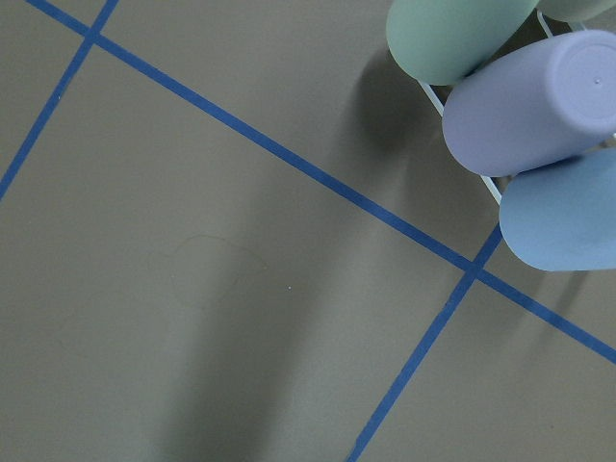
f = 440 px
<question>Looking at this photo, what's the depth of pixel column 422, row 282? Report lengths in mm.</question>
<answer>377 millimetres</answer>
<question>How far apart are pixel column 143, row 337 and pixel column 223, row 293 in real space, point to point? Report lengths in mm.</question>
<answer>84 millimetres</answer>
<question>What's the camera's distance to pixel column 69, row 209? Report lengths in mm.</question>
<answer>404 millimetres</answer>
<question>Measure the straight-line distance from pixel column 363, row 41 to pixel column 413, row 115. Report lengths in mm.</question>
<answer>76 millimetres</answer>
<question>Tell me how far into the scene pixel column 143, row 337 sits, measured from the camera. Report lengths in mm.</question>
<answer>399 millimetres</answer>
<question>Find the distance between pixel column 413, row 115 and the camera. Report lengths in mm.</question>
<answer>377 millimetres</answer>
